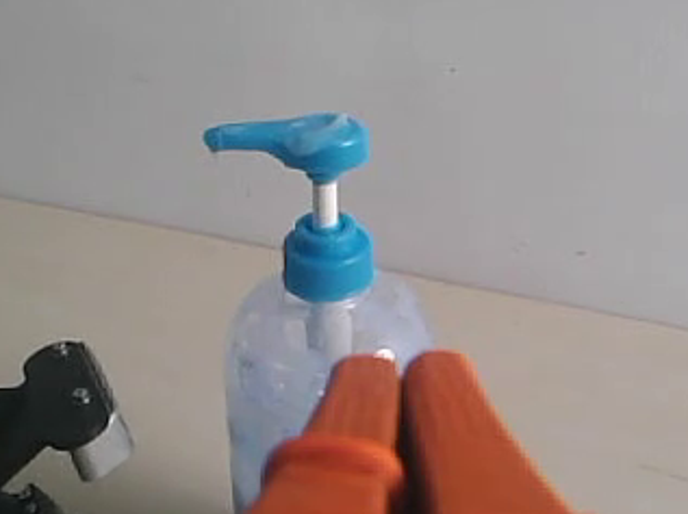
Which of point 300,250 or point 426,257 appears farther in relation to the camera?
point 426,257

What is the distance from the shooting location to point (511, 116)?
2.257 feet

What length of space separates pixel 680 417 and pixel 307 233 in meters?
0.341

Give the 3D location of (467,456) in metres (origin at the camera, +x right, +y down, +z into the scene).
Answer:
(0.011, 0.017, 0.094)

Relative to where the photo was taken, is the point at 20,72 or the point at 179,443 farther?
the point at 20,72

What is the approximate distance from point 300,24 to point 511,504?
0.648 meters

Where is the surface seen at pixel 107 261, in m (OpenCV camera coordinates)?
(-0.178, 0.002, 0.820)

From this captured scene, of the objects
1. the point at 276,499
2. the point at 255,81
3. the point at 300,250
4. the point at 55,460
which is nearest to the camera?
the point at 276,499

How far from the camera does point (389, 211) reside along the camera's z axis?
0.769 m

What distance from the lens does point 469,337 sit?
728 mm

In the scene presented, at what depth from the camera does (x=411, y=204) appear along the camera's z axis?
758 millimetres

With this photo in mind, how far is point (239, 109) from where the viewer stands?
2.520ft

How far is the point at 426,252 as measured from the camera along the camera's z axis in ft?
2.550

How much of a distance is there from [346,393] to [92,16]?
71.4 centimetres

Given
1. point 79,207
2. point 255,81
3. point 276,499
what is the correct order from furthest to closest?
point 79,207 → point 255,81 → point 276,499

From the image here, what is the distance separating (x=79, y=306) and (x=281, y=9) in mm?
254

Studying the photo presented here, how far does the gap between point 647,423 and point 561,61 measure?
226 mm

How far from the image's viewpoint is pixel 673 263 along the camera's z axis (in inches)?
27.71

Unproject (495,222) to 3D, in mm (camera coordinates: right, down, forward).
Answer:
(105, -24, 739)

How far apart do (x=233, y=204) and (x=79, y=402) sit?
1.317 feet

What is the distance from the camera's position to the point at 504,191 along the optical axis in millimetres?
723

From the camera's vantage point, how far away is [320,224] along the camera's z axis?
41.4cm
